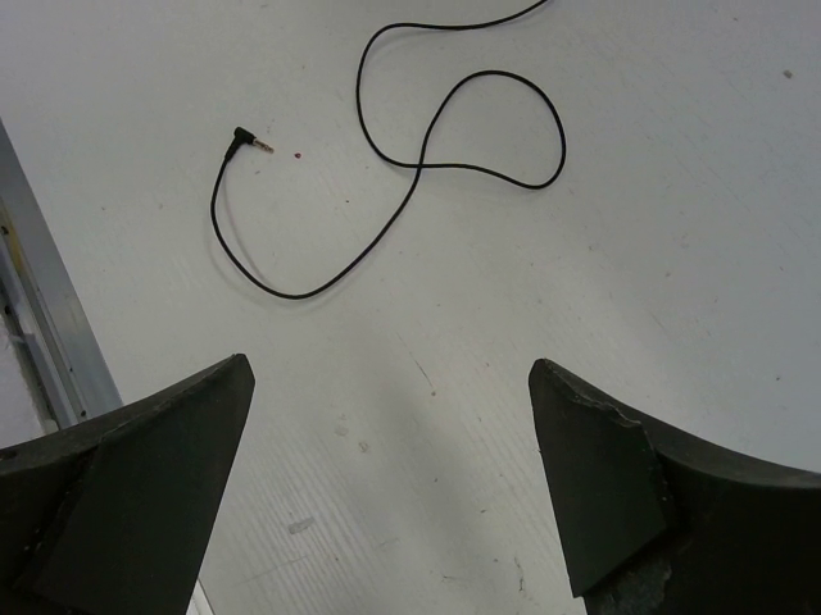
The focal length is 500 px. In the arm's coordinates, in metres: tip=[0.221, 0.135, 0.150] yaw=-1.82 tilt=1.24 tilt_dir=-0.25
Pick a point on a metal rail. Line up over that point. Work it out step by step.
Metal rail: pixel (39, 308)
Where the gripper would land: (400, 428)
Error right in the image ≈ -0.221 m
Error up in the image ≈ 0.070 m
Image right, in the arm's axes = (cos(yaw), sin(yaw)) = (cos(-1.82), sin(-1.82)) = (-0.247, -0.969)
Image up, in the arm's axes = (-sin(yaw), cos(yaw)) = (0.969, -0.247)
Move = error right × image right + error up × image up = -0.221 × (-0.247, -0.969) + 0.070 × (0.969, -0.247) = (0.122, 0.197) m
Target = tip + move = (0.221, 0.135) + (0.122, 0.197) = (0.343, 0.332) m
Length of the move = √(0.122² + 0.197²) = 0.232 m
Lined up already (within 0.02 m)? 0.232 ≥ 0.02, so no
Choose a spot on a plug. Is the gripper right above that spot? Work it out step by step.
Plug: pixel (244, 141)
Where the gripper would land: (400, 428)
Error right in the image ≈ -0.106 m
Error up in the image ≈ 0.187 m
Image right, in the arm's axes = (cos(yaw), sin(yaw)) = (cos(-1.82), sin(-1.82)) = (-0.247, -0.969)
Image up, in the arm's axes = (-sin(yaw), cos(yaw)) = (0.969, -0.247)
Move = error right × image right + error up × image up = -0.106 × (-0.247, -0.969) + 0.187 × (0.969, -0.247) = (0.207, 0.057) m
Target = tip + move = (0.221, 0.135) + (0.207, 0.057) = (0.428, 0.192) m
Length of the move = √(0.207² + 0.057²) = 0.215 m
Lined up (within 0.02 m)? 0.215 ≥ 0.02, so no
